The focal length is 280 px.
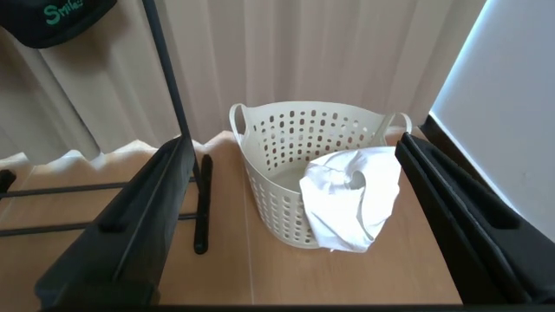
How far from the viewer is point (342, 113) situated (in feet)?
2.988

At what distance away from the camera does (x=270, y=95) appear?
3.625 feet

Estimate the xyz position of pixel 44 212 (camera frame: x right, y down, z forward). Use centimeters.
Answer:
(-80.8, 19.5, 97.1)

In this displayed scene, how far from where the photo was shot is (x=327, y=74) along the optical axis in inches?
41.50

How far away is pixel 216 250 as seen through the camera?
887 millimetres

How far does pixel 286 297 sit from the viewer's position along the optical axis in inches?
31.15

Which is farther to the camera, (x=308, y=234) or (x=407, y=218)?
(x=407, y=218)

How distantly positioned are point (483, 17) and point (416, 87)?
303 mm

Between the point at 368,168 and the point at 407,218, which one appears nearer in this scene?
the point at 368,168

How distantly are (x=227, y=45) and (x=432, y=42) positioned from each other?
0.731 m

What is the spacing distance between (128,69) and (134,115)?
0.187 metres

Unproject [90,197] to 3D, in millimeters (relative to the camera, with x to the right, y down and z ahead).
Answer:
(-678, 148, 1020)

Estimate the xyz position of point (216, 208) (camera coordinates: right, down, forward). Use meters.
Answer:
(-0.214, 0.183, 1.000)

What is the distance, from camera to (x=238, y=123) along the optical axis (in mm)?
848

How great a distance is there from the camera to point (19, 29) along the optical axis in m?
0.569

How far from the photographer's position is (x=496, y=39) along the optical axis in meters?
0.907

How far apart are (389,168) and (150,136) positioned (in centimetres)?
89.7

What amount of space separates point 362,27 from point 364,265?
0.772m

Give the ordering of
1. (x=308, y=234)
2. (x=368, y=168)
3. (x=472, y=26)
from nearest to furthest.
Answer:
(x=368, y=168), (x=308, y=234), (x=472, y=26)

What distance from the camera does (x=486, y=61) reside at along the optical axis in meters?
0.953

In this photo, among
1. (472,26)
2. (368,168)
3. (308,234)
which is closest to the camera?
(368,168)

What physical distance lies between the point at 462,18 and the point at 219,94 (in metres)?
0.893

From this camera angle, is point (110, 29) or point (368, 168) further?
point (110, 29)
